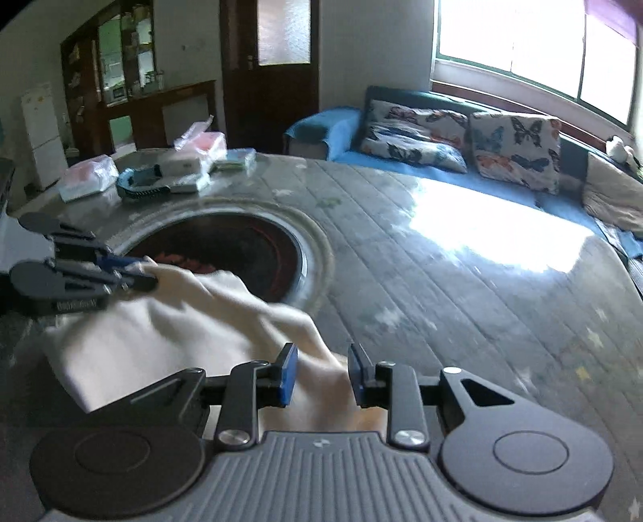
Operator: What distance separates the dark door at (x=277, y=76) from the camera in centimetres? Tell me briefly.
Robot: 203.9 centimetres.
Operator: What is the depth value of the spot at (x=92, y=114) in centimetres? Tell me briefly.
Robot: Roughly 268.2 centimetres from the viewpoint.
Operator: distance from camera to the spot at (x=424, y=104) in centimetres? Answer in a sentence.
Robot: It's 155.6 centimetres away.
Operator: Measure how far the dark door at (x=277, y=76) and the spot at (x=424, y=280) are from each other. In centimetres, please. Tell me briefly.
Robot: About 246.2 centimetres, straight-line.
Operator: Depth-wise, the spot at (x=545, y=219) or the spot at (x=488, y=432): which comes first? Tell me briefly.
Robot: Closer: the spot at (x=488, y=432)
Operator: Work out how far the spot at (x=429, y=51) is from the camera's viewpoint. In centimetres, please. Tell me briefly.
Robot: 144.3 centimetres from the camera.
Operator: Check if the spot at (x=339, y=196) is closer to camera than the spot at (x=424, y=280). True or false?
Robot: False
